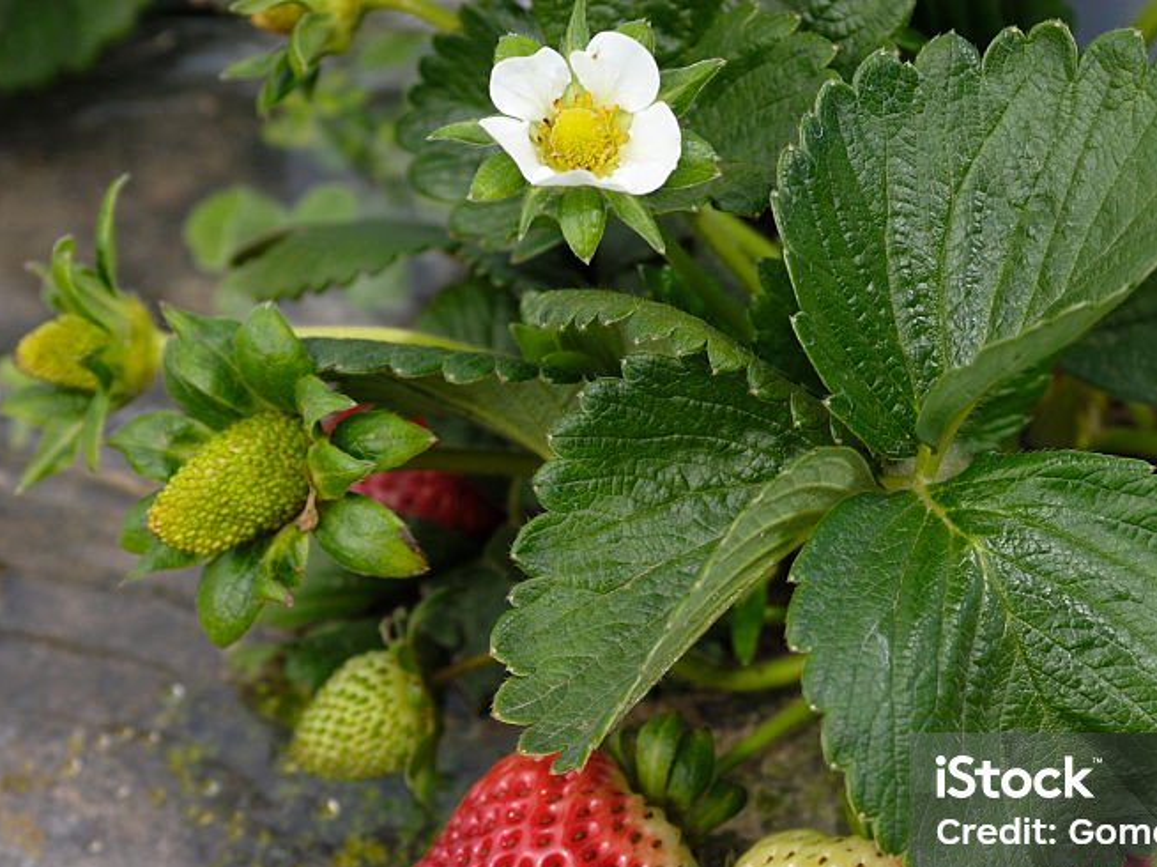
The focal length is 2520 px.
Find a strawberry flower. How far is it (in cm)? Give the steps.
Pixel: (586, 117)
Edges: (489, 92), (680, 140)
Size in pixels = √((680 - 489)² + (140 - 92)²) = 197 px
Real size ≈ 2.4 cm
Depth = focal length × real size / size in pixels = 2520 × 2.4 / 197 = 30.7 cm
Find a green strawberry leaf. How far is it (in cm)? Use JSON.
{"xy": [1025, 614], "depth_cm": 30.1}
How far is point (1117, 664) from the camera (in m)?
0.297
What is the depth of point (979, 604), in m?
0.302
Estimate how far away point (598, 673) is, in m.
0.300
